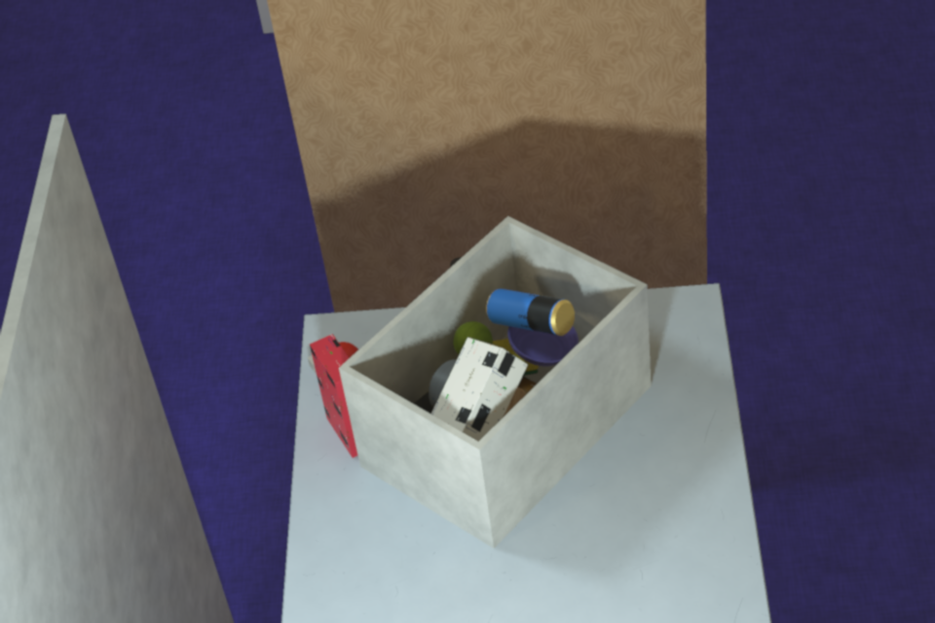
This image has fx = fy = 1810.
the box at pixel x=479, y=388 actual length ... 0.13m
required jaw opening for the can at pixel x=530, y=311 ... 0.05m
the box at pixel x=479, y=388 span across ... 0.09m
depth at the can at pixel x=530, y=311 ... 2.65m
